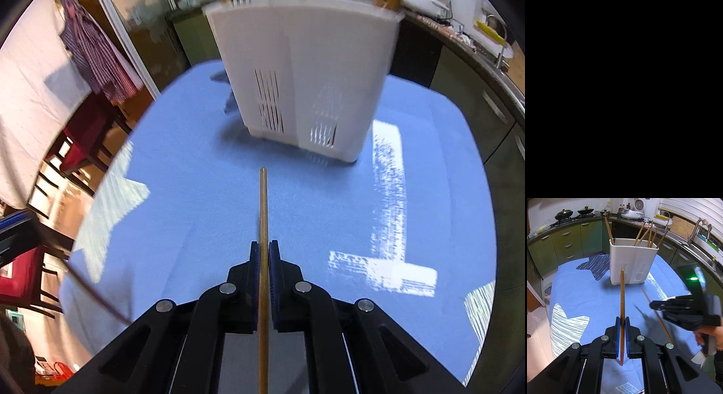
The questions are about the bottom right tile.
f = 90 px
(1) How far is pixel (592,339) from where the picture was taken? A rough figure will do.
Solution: 9 inches
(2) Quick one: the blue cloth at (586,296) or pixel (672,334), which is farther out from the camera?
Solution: the blue cloth at (586,296)
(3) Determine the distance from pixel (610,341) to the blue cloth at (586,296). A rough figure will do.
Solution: 10 inches
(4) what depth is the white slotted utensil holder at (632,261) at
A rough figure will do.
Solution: 11 inches
